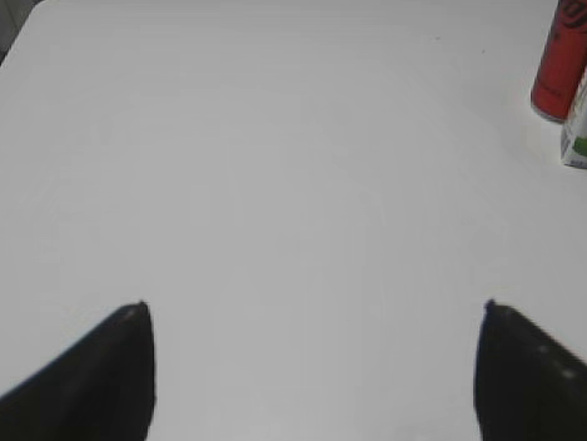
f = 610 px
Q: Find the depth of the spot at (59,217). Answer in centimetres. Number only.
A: 46.3
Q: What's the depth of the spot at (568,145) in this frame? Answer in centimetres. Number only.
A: 47.2
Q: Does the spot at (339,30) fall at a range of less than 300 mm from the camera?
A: no
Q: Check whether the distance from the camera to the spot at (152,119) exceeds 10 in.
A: yes
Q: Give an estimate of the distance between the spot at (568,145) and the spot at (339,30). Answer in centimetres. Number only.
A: 26.7
